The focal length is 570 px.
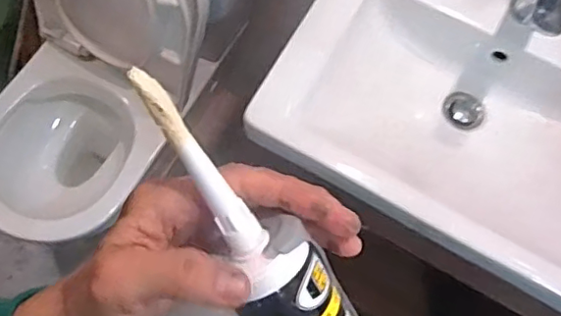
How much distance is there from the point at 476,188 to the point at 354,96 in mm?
218

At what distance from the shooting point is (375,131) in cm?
88.5

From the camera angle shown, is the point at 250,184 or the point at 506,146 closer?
the point at 250,184

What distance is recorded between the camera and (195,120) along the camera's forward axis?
5.660 ft

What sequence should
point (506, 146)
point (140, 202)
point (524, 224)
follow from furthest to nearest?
point (506, 146) > point (524, 224) > point (140, 202)

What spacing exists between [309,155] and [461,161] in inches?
9.73

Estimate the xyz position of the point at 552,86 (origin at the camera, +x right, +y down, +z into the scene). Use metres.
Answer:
(0.393, -0.106, 0.905)

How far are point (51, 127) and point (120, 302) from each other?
117.1 centimetres

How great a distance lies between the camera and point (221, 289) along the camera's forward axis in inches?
9.74

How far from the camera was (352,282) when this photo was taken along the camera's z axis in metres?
1.405

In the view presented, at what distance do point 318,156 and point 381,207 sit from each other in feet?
0.375

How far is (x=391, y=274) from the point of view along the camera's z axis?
4.535 ft

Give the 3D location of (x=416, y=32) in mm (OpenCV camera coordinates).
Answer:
(200, -191, 904)

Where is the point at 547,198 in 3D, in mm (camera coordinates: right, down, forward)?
(366, 56, 864)

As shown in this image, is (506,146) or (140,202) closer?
(140,202)

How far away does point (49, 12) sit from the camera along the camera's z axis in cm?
120.5

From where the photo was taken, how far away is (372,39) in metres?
0.883

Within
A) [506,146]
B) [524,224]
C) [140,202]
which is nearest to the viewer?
[140,202]

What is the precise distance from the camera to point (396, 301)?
4.504 feet

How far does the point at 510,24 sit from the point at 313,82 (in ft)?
1.019

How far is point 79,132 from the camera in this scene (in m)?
1.356

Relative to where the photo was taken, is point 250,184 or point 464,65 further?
point 464,65

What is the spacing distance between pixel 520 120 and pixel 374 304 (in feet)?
2.062
